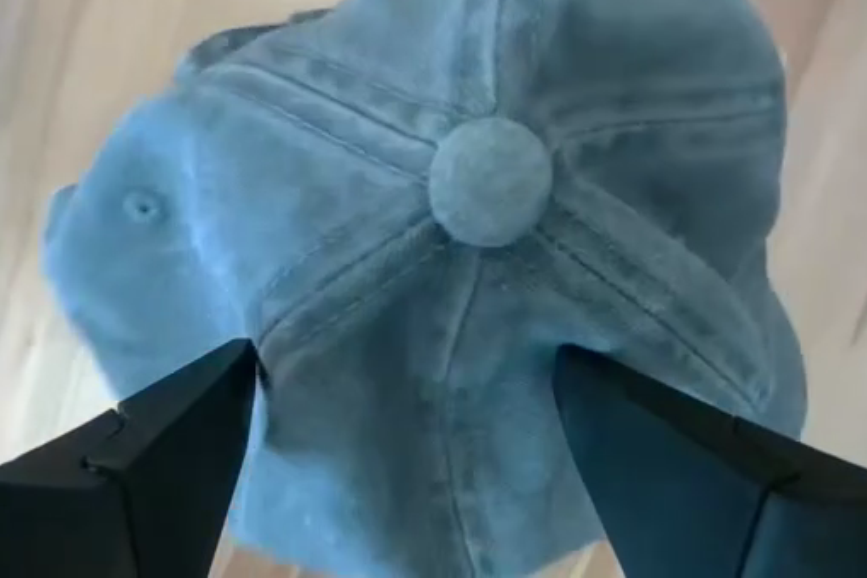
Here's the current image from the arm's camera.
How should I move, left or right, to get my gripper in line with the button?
right
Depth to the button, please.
95 mm
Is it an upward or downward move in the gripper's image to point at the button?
up
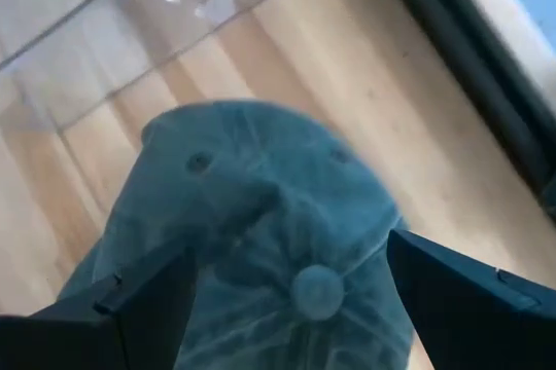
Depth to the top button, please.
112 mm
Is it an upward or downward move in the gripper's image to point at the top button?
down
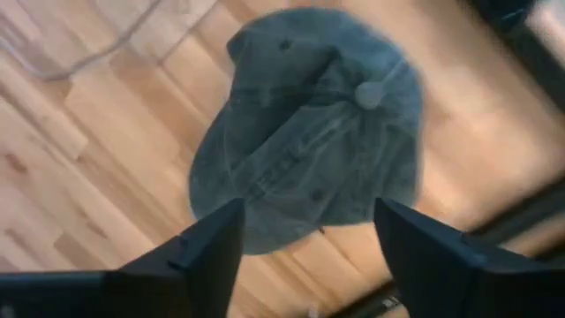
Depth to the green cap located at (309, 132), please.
184 mm
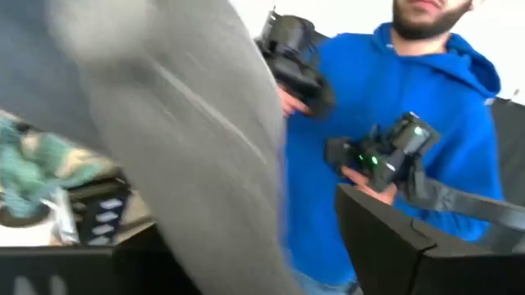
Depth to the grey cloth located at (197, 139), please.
66 mm
